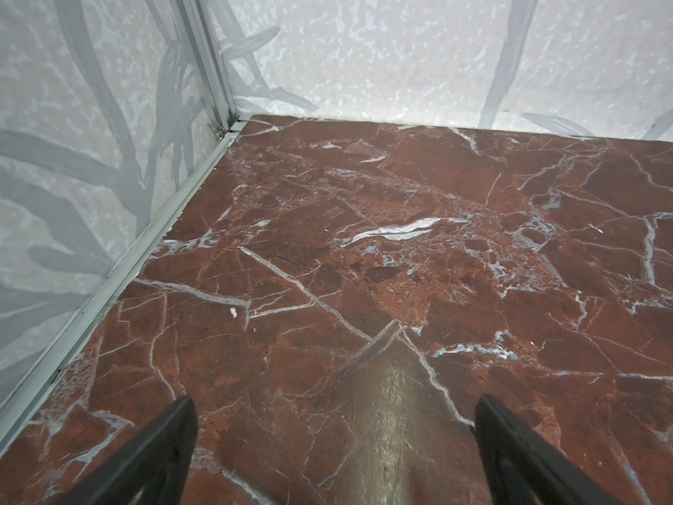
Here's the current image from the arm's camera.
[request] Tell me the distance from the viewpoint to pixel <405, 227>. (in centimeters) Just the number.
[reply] 26.7
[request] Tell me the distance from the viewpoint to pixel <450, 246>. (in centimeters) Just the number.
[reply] 25.1
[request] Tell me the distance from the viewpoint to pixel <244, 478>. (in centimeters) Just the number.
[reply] 15.6
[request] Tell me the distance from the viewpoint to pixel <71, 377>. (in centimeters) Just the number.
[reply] 19.1
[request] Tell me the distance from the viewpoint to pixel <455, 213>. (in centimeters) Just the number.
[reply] 27.6
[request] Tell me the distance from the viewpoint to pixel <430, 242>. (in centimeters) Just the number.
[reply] 25.4
